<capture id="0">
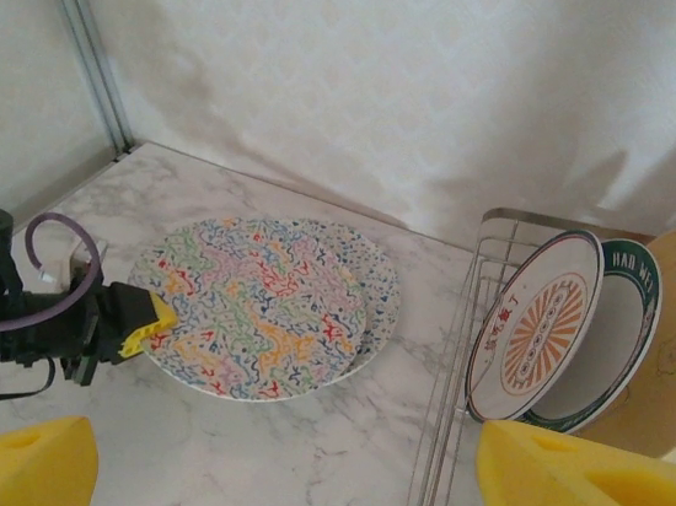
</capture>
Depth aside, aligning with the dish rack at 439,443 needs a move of 14.0cm right and 26.7cm down.
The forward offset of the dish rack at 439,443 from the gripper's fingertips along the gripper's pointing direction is 26.1cm.
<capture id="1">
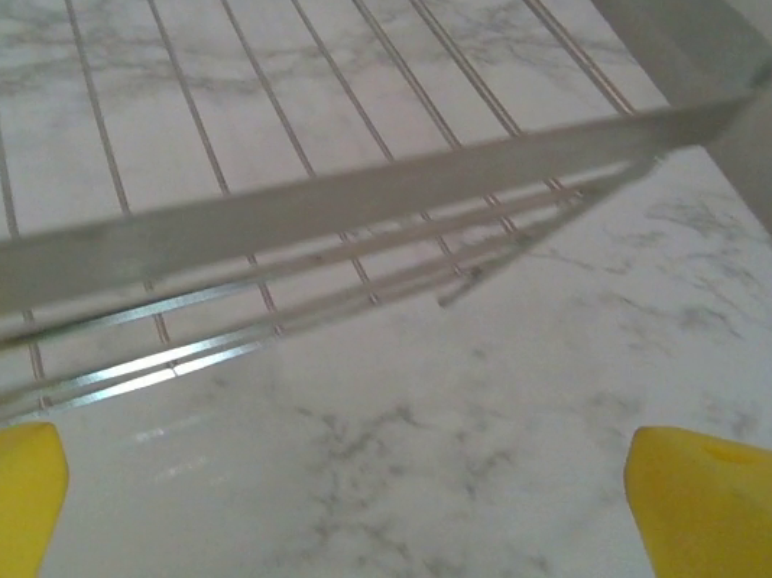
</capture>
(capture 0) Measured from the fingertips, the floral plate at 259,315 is 42.2cm away.
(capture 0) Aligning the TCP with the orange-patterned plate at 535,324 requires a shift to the right.
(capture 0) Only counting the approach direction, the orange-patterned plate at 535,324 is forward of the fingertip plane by 28.2cm.
